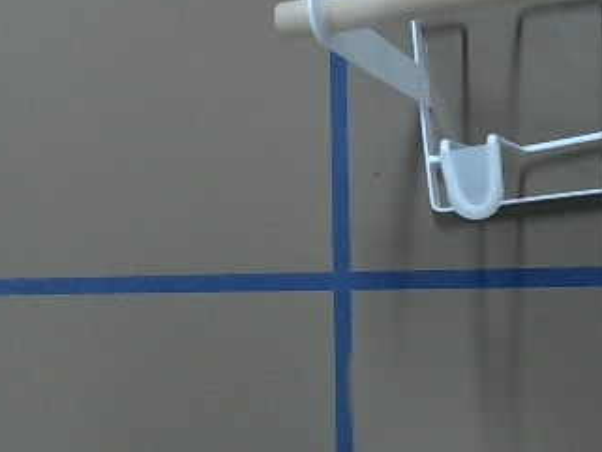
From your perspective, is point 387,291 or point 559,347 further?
point 387,291

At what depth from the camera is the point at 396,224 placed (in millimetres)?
458

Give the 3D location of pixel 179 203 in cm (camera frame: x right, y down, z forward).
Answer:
(-6.9, -1.3, 50.6)

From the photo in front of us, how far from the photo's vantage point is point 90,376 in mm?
525

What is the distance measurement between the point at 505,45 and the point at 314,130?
0.11 metres

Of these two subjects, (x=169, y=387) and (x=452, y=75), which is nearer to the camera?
(x=452, y=75)

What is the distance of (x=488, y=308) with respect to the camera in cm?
44.0

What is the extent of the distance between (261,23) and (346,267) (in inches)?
5.74

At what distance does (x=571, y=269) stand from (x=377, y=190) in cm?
10.9

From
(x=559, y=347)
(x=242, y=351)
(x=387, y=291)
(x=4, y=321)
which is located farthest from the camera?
(x=4, y=321)

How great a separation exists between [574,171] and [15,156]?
1.093ft

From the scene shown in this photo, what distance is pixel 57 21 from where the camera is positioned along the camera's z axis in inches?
21.19

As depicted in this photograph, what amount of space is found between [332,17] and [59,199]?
295 millimetres

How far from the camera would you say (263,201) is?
1.598ft

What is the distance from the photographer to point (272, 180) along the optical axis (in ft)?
1.59

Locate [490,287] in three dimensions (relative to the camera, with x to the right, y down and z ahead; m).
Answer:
(0.097, 0.032, 0.439)

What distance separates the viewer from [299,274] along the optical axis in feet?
1.57

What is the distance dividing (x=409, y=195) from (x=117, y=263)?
179mm

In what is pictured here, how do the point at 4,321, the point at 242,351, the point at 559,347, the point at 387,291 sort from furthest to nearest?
the point at 4,321, the point at 242,351, the point at 387,291, the point at 559,347

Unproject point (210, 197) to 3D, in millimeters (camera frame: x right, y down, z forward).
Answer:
(-50, -16, 499)

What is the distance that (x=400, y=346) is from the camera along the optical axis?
1.499 feet

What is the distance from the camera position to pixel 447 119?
17.54 inches

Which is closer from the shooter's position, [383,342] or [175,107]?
[383,342]
